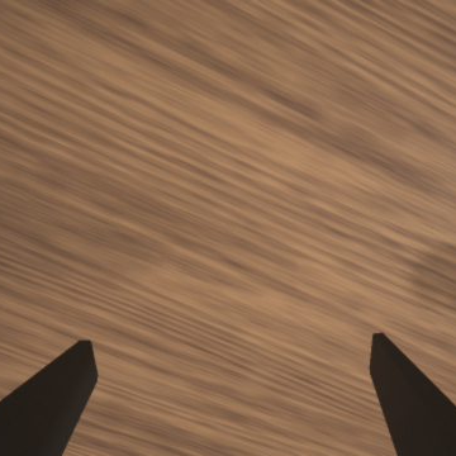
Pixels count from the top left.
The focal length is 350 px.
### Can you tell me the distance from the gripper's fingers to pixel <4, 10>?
14.4 cm

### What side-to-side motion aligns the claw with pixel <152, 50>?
Left by 3.0 cm

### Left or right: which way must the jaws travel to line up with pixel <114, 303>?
Left

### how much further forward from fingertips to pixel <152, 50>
4.5 cm

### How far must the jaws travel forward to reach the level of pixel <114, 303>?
4.6 cm

